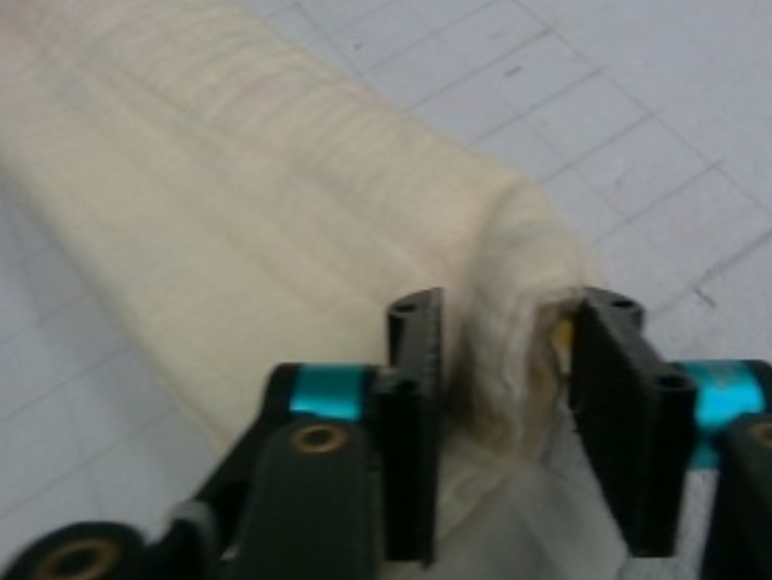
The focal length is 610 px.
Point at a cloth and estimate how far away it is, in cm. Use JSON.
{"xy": [255, 202], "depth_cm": 13.5}
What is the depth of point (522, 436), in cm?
9.6
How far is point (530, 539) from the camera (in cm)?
8.8
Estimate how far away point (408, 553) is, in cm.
7.5
